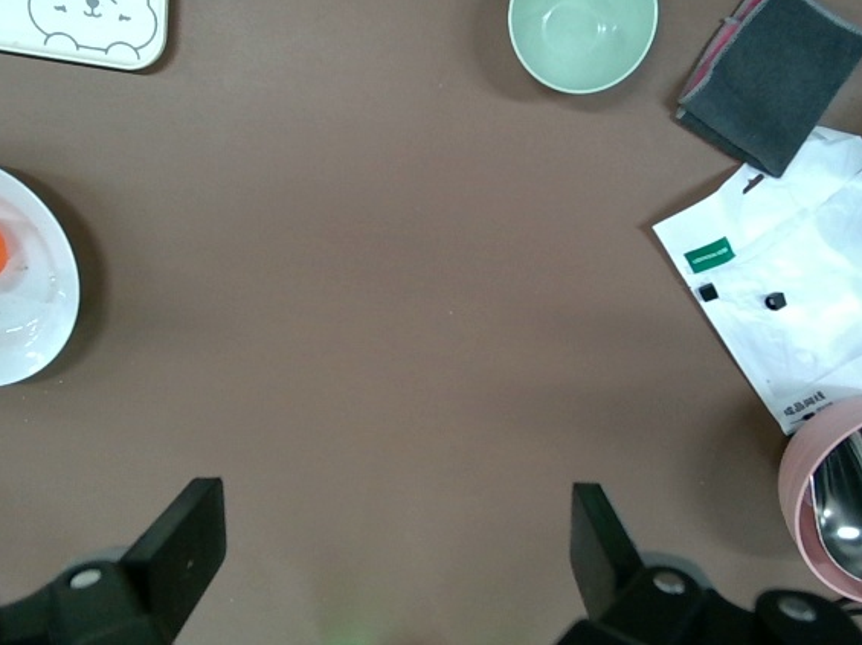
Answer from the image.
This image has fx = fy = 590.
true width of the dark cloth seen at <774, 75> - 12.1 centimetres
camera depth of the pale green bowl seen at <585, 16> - 51.7 centimetres
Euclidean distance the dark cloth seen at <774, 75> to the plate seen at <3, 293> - 76.2 centimetres
